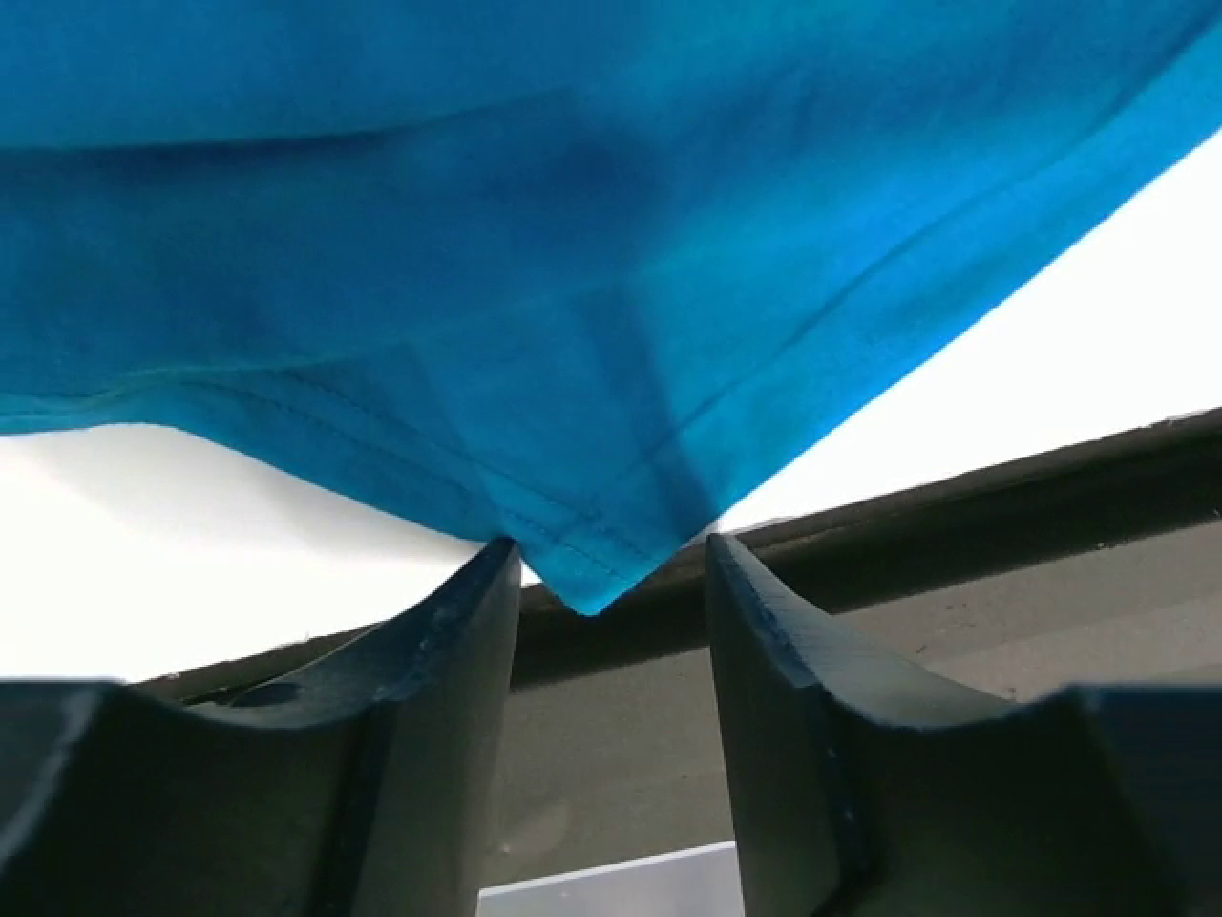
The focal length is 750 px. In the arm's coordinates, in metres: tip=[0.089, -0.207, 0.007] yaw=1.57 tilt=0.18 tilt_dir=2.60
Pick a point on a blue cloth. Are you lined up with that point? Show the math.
Blue cloth: at (537, 272)
Going straight down, the gripper lands at: (608, 553)
Error right in the image ≈ -0.009 m
Error up in the image ≈ 0.063 m
Image right, in the arm's axes = (cos(yaw), sin(yaw)) = (cos(1.57), sin(1.57)) = (0.001, 1.000)
Image up, in the arm's axes = (-sin(yaw), cos(yaw)) = (-1.000, 0.001)
Move = error right × image right + error up × image up = -0.009 × (0.001, 1.000) + 0.063 × (-1.000, 0.001) = (-0.063, -0.009) m
Target = tip + move = (0.089, -0.207) + (-0.063, -0.009) = (0.026, -0.216) m
Distance to move = √((-0.063)² + (-0.009)²) = 0.064 m
Lined up (within 0.02 m)? 0.064 ≥ 0.02, so no
